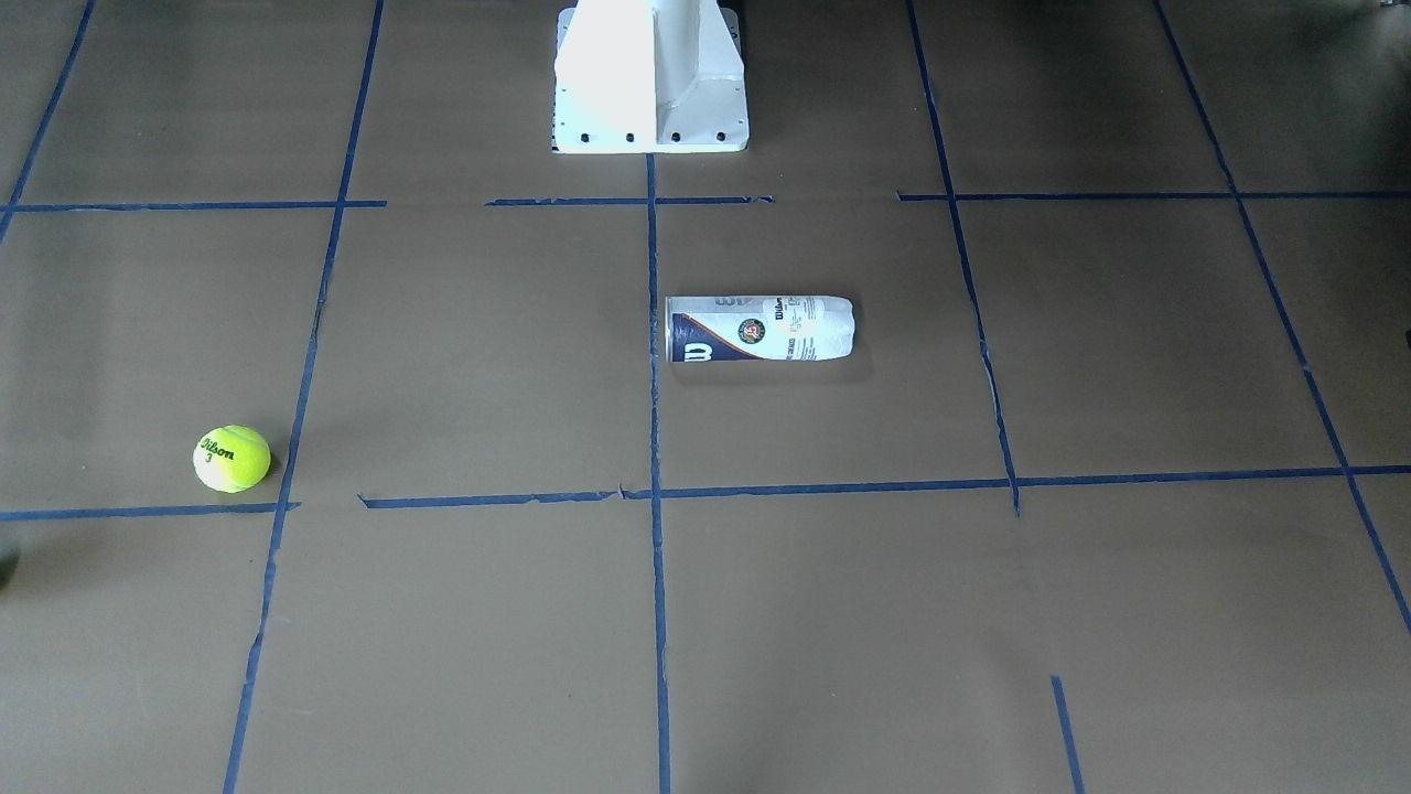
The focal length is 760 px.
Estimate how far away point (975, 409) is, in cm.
89.1
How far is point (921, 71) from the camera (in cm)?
111.6
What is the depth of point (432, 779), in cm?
71.2
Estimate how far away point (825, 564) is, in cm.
81.0
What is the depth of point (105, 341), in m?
0.879
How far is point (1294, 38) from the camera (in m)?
1.187
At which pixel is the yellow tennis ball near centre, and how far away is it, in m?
(227, 459), 0.767 m
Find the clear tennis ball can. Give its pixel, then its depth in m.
(698, 329), 0.843 m
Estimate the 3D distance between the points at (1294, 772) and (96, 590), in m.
1.207
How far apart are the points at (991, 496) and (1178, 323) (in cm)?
36.2
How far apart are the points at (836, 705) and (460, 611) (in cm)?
39.0
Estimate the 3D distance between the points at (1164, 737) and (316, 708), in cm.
82.9
